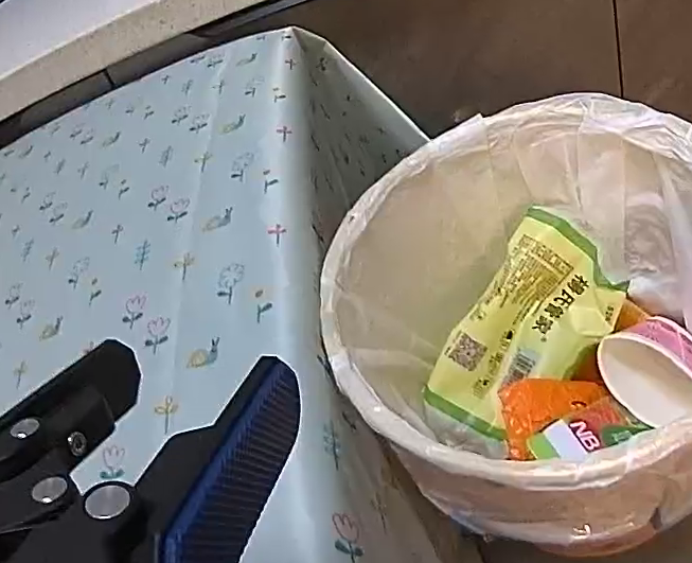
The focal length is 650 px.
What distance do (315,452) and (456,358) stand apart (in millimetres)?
159

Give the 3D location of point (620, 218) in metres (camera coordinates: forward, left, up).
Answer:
(0.414, -0.184, 0.041)

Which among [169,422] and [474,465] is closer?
[474,465]

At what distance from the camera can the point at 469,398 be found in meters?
0.42

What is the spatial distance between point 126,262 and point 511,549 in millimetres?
346

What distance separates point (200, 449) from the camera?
9.6cm

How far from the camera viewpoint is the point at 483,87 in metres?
0.65

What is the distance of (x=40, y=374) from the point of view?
377mm

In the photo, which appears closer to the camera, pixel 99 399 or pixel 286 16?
pixel 99 399

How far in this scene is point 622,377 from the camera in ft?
1.23

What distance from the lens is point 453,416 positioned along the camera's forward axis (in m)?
0.41

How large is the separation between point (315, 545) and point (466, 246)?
0.27m

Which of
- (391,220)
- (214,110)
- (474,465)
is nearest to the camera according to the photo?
(474,465)

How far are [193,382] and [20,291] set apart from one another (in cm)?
20.4

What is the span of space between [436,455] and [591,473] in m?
0.07

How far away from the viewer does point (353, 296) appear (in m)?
0.38

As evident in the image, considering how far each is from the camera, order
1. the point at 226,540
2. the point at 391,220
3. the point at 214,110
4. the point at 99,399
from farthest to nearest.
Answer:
the point at 214,110, the point at 391,220, the point at 99,399, the point at 226,540

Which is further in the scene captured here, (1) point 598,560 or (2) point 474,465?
(1) point 598,560

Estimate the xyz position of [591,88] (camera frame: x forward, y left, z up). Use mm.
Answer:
(659, -264, 210)

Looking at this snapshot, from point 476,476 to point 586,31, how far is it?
1.691 feet

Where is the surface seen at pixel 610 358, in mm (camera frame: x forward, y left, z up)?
(377, -159, -50)

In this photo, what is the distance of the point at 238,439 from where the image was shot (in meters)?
0.10

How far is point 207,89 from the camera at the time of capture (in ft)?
1.71
